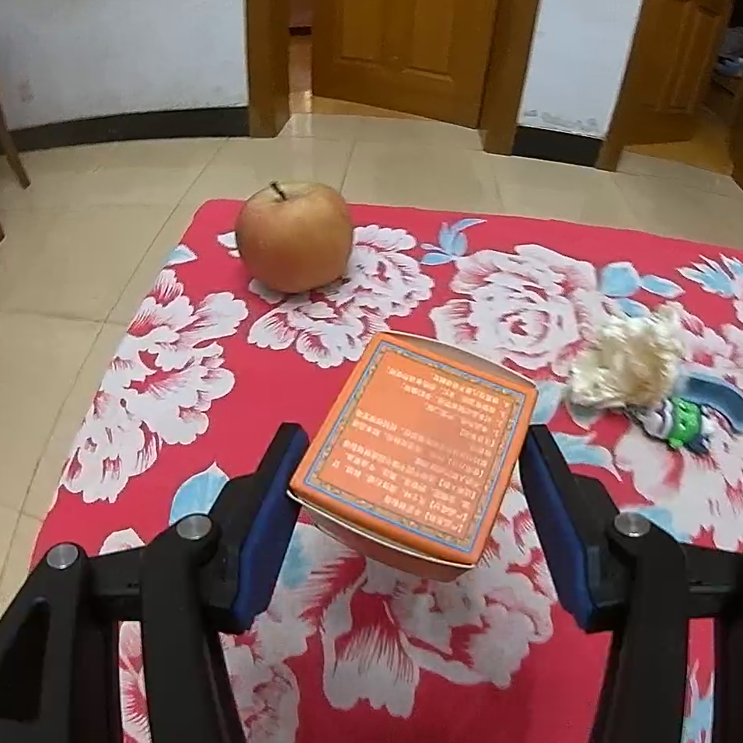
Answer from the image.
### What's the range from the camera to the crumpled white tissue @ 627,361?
Approximately 8.6 inches.

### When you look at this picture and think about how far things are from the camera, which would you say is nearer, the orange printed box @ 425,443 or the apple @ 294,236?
The orange printed box.

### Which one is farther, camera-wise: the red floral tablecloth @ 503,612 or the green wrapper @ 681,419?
The green wrapper.

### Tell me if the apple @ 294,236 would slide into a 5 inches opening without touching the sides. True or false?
True.

